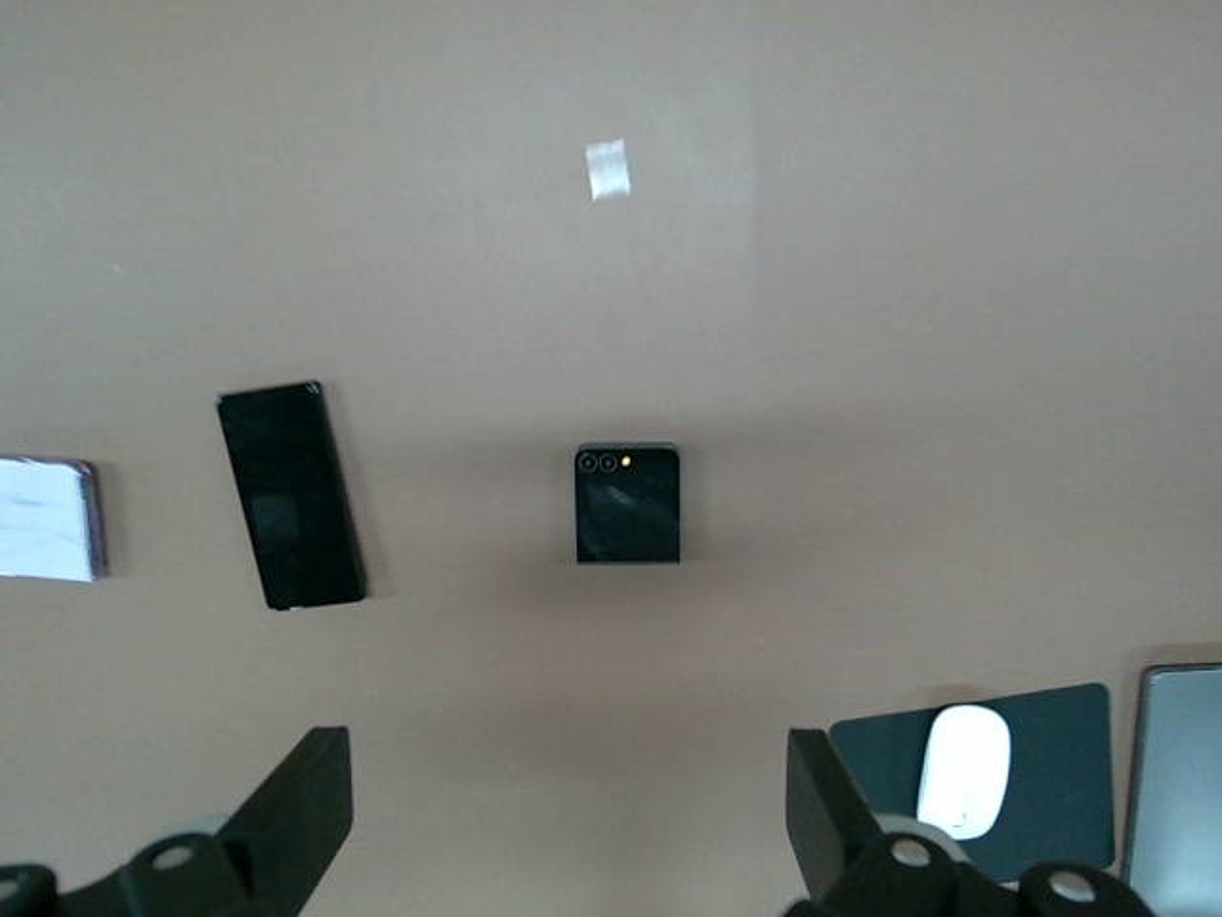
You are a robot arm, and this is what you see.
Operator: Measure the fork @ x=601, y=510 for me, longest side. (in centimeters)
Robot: I can't tell, because I don't see any fork.
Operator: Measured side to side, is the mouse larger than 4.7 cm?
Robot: yes
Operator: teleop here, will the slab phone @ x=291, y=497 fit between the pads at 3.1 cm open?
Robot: no
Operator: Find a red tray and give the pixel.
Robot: I can't answer that: there isn't a red tray in the photo.
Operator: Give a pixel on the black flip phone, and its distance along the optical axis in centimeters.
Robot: x=627, y=505, 50.3 cm
